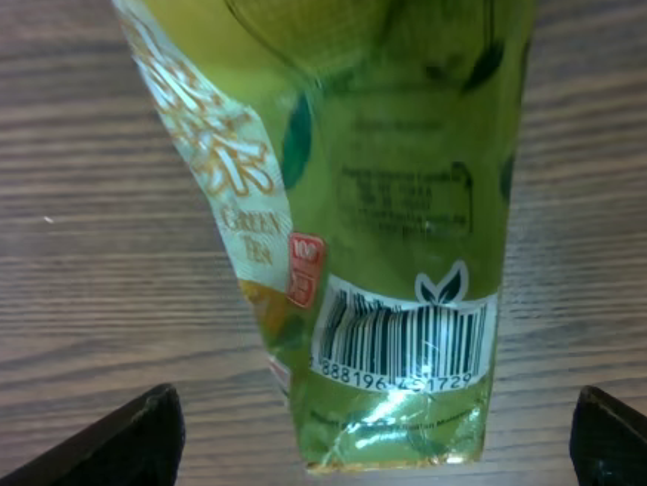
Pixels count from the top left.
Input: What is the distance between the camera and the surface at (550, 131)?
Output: 10.7 cm, roughly.
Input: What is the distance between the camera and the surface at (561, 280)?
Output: 12.9 cm, roughly.
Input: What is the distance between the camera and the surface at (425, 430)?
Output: 8.9 cm, roughly.
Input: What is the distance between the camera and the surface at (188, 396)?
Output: 18.0 cm, roughly.
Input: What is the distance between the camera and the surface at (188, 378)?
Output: 17.5 cm, roughly.
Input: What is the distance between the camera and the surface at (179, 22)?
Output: 7.7 cm, roughly.
